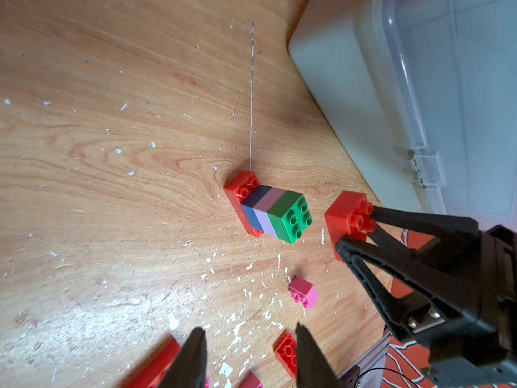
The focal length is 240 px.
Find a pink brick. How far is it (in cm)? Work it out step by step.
Pixel: (304, 293)
Opposite edges: (290, 284), (317, 301)
Apparent span = sqrt((317 - 290)**2 + (301 - 284)**2) = 32 px
True span ~ 4.4 cm
Distance = focal length * true span / apparent span = 240 * 4.4 / 32 = 33.0 cm
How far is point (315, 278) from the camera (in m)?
0.393
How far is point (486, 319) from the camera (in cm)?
13.4
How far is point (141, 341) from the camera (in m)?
0.219
